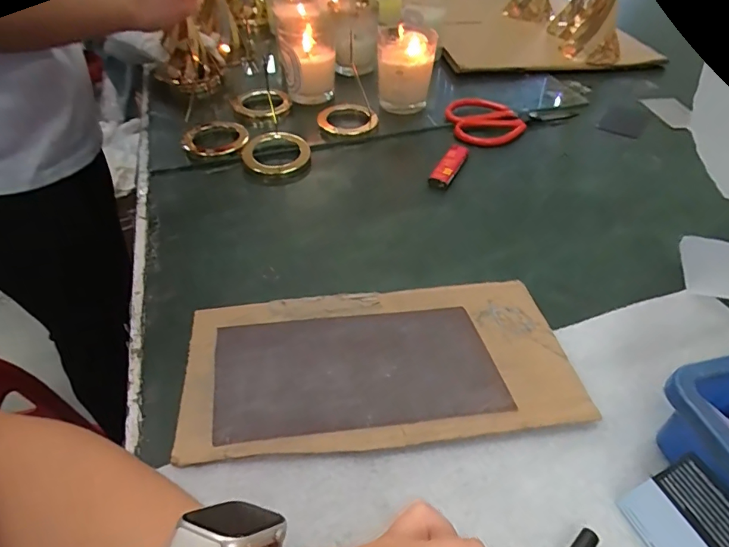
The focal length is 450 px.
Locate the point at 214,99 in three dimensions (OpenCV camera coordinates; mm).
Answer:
(-227, -262, 685)

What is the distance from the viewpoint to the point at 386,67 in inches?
22.84

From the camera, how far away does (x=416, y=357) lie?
1.107 feet

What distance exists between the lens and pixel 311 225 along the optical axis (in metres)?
0.447

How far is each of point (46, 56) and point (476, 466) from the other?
589 mm

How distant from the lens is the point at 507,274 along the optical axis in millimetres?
419

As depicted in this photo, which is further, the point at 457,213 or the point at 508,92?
the point at 508,92

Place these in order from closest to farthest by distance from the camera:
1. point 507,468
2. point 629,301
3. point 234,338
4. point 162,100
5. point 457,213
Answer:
1. point 507,468
2. point 234,338
3. point 629,301
4. point 457,213
5. point 162,100

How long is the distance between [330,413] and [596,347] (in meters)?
0.214

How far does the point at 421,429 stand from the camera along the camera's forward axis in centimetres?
29.7

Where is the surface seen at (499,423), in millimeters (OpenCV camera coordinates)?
(89, 99, 300)

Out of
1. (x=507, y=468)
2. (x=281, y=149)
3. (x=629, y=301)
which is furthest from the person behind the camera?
(x=281, y=149)

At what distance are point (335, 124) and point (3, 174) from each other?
1.304ft

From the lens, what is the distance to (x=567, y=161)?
21.29 inches

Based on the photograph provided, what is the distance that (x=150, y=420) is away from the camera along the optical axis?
31.0 centimetres

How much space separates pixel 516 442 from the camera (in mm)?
295

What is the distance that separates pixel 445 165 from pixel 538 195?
0.107 metres

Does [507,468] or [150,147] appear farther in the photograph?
[150,147]

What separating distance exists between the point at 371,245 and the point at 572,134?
12.89 inches

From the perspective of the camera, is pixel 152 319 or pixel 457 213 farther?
pixel 457 213

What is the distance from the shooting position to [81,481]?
0.749ft

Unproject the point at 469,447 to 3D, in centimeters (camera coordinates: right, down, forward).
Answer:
(6.7, 11.1, 29.1)

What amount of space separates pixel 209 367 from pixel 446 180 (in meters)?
0.314
